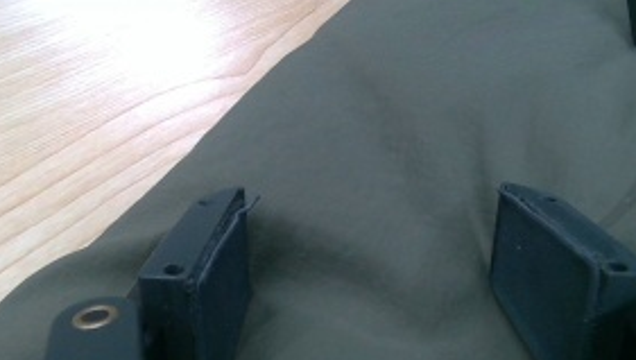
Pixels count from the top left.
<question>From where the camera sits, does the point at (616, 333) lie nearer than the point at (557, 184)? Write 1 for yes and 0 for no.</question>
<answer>1</answer>
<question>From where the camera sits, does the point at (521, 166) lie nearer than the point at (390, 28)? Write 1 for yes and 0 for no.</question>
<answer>1</answer>
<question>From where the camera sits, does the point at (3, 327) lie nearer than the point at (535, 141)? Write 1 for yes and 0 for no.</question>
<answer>1</answer>
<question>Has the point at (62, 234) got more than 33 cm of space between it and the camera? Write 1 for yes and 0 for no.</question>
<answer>0</answer>
